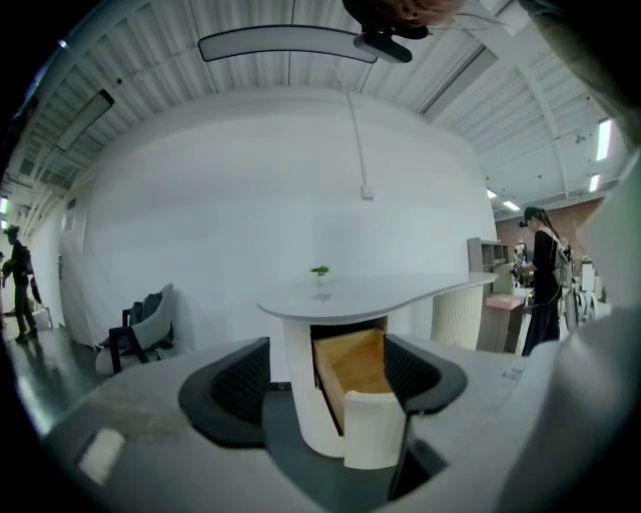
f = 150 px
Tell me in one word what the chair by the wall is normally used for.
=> Sitting
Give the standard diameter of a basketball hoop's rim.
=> A standard basketball rim is 18 inches, or about 46 cm, across on the inside.
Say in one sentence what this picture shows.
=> A wide fisheye view shows a white desk with an open wooden drawer in front of a plain white wall, with dark gripper jaws in the foreground.
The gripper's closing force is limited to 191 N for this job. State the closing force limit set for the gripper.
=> 191 N
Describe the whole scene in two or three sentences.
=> A white, curved-top desk with a little green plant on it stands in a large room with a white wall and a ribbed white ceiling, and its wooden drawer is pulled open. A chair sits to the left, and a person in dark clothing stands to the right near some shelving. Two black gripper jaws reach in from the bottom of the view.
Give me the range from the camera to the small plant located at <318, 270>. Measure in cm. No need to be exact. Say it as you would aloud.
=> seventy-four centimetres
